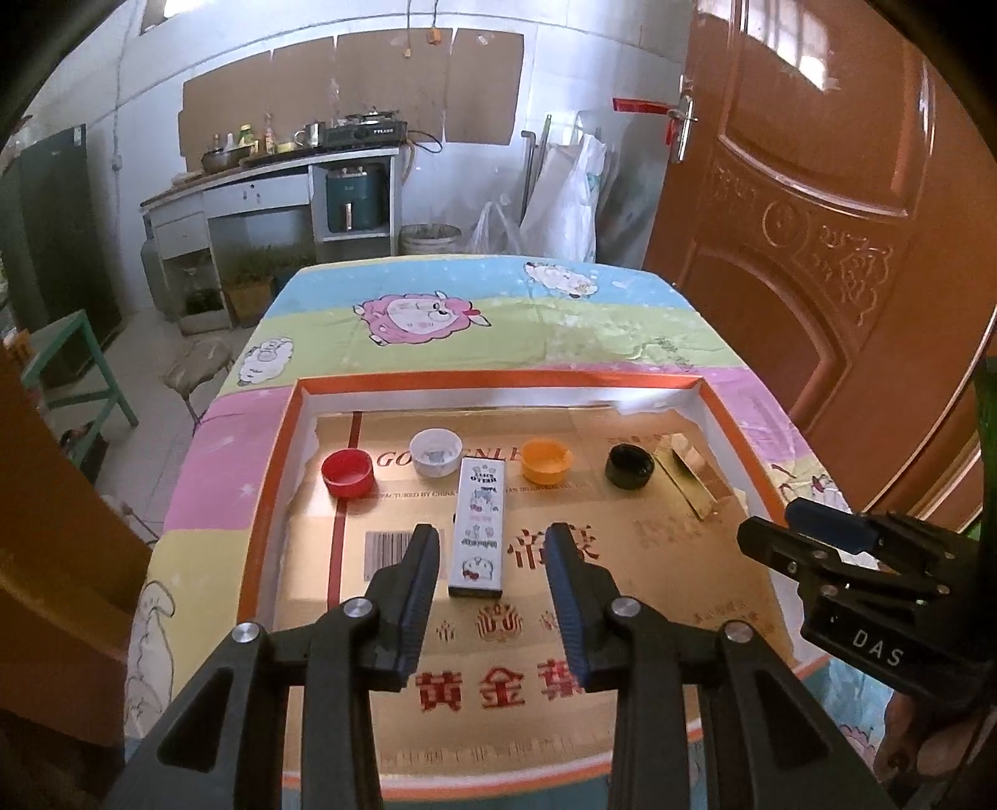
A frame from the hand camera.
check: width of the white box < 5 centimetres?
=> yep
I want to know how far the white box is from the camera. In centimetres, please. Number only.
=> 16.7
